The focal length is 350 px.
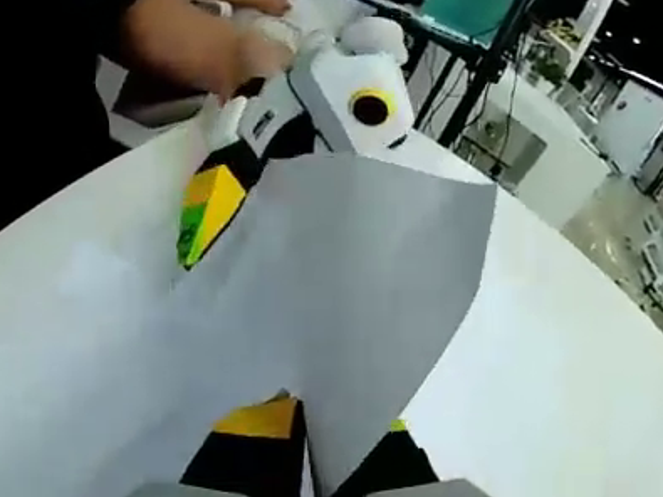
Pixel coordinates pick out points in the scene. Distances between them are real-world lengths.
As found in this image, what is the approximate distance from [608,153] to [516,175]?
0.93 m

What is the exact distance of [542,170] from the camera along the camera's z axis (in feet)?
5.23

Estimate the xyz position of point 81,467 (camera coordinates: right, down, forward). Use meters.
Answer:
(-0.117, 0.108, 0.113)

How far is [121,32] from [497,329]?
48.2cm

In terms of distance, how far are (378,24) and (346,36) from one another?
2.3cm

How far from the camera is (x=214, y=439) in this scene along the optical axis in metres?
0.08

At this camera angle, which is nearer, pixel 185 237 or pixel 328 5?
pixel 185 237

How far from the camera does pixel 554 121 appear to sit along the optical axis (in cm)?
146.3

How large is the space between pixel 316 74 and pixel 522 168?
1.91 m

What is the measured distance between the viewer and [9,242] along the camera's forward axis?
0.533 ft

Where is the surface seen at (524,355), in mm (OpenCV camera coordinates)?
(175, 96, 275)

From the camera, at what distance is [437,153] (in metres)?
0.47

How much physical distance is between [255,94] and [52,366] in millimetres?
196

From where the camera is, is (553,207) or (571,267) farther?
(553,207)

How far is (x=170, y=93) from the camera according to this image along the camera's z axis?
70.2 cm

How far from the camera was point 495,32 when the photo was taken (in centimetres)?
66.2

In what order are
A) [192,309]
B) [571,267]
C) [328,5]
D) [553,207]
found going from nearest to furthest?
[192,309]
[571,267]
[553,207]
[328,5]

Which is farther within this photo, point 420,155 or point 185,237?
point 420,155

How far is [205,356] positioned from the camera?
7.02 inches

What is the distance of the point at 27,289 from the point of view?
0.15 metres

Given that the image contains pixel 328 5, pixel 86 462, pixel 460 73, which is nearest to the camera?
pixel 86 462

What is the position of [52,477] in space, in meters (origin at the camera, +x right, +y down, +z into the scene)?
(-0.130, 0.113, 0.101)

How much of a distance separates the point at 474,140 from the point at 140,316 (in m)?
3.00
